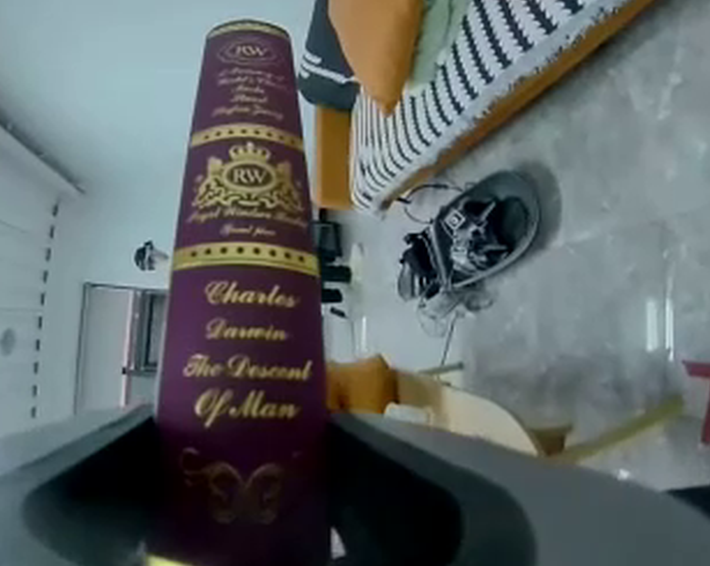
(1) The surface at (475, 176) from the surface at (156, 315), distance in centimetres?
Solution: 341 centimeters
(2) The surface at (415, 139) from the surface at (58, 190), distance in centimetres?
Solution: 375 centimeters
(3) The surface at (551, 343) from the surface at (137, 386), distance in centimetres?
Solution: 380 centimeters
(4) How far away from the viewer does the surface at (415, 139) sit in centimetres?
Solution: 112 centimeters
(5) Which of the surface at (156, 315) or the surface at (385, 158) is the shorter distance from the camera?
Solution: The surface at (385, 158)
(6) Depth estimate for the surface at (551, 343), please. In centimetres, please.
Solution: 105 centimeters
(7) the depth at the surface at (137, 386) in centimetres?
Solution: 328 centimeters
